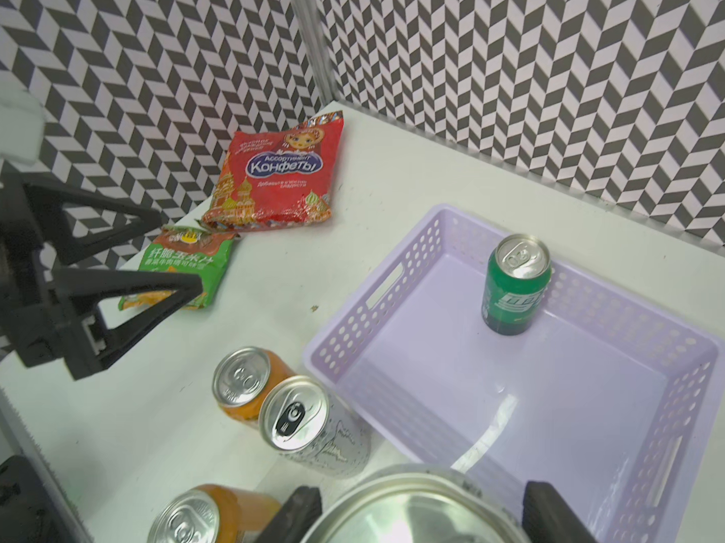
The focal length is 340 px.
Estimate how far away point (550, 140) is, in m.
0.520
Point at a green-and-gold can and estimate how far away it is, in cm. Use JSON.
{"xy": [520, 264], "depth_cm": 33.6}
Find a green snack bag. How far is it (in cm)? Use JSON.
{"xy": [185, 249], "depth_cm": 50.3}
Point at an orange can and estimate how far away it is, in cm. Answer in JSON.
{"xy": [252, 369], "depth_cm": 31.2}
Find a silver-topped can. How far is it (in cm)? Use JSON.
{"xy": [313, 431], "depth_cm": 24.8}
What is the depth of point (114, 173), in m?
0.516
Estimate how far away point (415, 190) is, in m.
0.559
